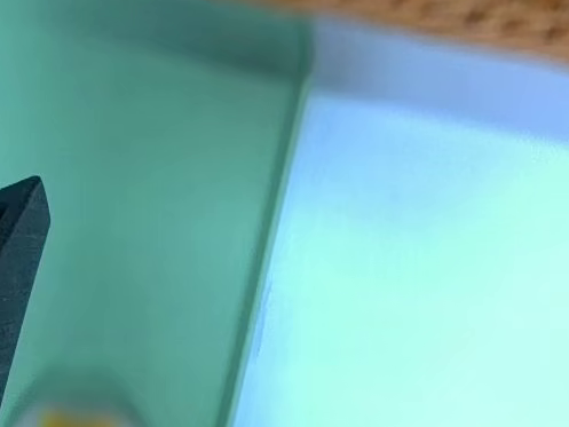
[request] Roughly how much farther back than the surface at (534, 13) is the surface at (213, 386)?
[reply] My estimate is 7.4 cm.
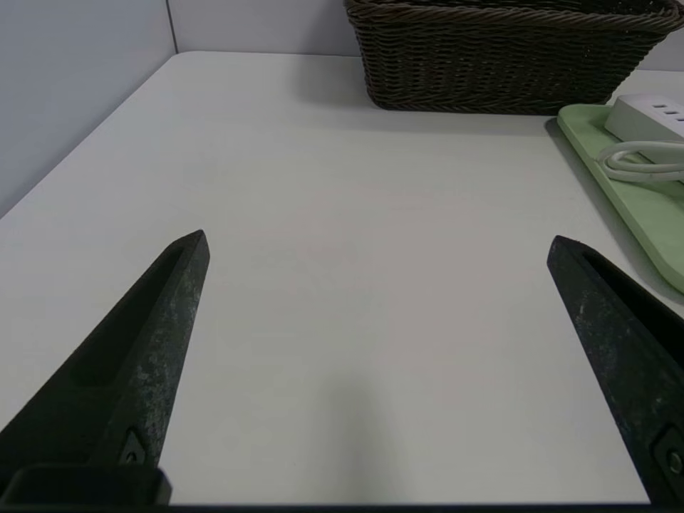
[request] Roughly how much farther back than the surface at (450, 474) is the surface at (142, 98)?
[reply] My estimate is 28.5 cm.
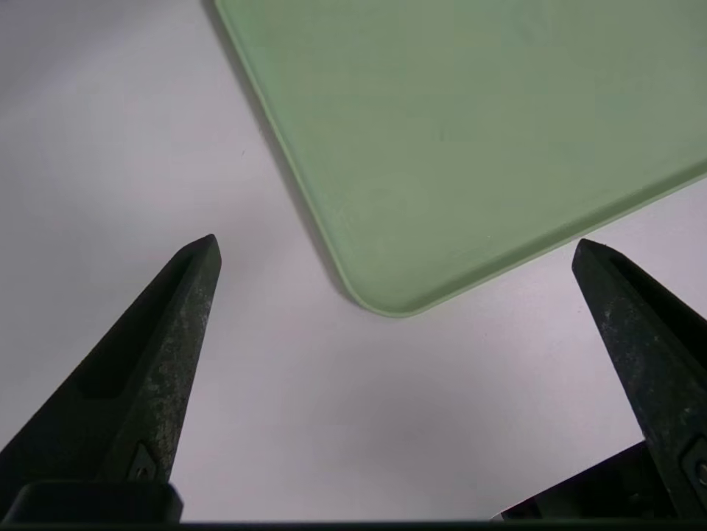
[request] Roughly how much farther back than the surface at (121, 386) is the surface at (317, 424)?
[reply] My estimate is 20.8 cm.
